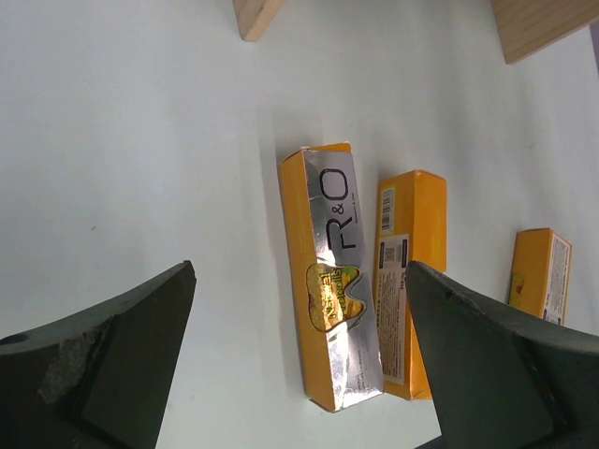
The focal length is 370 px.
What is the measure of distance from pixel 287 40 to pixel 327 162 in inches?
5.08

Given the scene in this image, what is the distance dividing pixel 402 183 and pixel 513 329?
0.255 metres

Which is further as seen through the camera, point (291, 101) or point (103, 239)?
point (291, 101)

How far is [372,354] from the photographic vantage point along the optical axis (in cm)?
27.3

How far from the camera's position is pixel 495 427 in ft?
0.267

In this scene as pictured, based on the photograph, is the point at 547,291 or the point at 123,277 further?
the point at 547,291

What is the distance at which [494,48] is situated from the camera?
48.3cm

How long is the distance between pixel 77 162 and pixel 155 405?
0.180m

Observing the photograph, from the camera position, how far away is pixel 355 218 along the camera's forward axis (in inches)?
11.10

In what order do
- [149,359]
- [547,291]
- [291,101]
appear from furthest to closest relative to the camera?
[547,291]
[291,101]
[149,359]

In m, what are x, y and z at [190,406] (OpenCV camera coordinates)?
(-0.076, 0.121, 0.245)

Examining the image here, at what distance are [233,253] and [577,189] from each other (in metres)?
0.547

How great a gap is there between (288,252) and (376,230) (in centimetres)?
9.5

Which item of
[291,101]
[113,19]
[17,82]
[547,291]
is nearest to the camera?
[17,82]

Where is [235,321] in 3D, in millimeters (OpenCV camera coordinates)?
(-49, 69, 267)

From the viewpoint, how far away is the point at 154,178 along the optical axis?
0.252 m

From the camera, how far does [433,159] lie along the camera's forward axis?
0.395 meters

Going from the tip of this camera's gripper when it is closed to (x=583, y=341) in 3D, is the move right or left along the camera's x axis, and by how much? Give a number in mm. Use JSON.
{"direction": "right", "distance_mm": 56}

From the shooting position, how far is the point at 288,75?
1.041 ft

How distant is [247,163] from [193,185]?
4.7cm

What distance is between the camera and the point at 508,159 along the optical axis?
1.528 ft

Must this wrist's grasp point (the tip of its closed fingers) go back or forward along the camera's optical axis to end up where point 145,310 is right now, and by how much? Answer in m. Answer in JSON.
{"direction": "back", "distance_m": 0.044}

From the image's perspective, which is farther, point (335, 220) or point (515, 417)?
point (335, 220)

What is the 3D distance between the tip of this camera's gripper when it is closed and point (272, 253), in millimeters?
141

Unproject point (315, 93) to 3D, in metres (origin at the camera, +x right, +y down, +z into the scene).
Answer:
(0.012, -0.121, 0.329)

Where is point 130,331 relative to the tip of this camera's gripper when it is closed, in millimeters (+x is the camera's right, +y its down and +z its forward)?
(-44, 10, -53)

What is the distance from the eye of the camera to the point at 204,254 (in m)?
0.262
